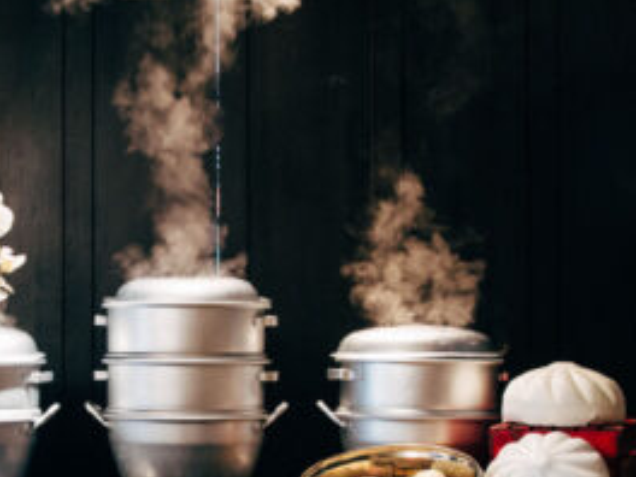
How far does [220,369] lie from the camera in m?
4.01

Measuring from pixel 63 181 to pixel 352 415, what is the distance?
4.45ft

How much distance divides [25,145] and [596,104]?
202 centimetres

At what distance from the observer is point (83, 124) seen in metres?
4.67

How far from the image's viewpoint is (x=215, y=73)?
4692 millimetres

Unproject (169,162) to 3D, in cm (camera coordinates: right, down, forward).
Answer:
(-53, -27, 467)

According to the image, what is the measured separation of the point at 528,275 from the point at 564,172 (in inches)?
15.2

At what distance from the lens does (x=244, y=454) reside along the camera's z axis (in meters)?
4.07

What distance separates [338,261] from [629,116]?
1.14 metres

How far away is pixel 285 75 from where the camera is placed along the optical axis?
15.4 feet

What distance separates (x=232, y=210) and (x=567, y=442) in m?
1.54

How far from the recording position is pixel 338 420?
421 centimetres

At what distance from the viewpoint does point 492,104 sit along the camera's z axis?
15.5ft

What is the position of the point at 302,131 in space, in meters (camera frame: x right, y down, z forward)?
(-0.06, -0.38, 4.70)

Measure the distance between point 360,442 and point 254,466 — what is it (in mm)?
341

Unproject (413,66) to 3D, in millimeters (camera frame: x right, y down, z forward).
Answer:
(334, -610, 4717)

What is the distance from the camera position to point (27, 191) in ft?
15.3

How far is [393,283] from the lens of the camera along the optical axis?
4675 mm
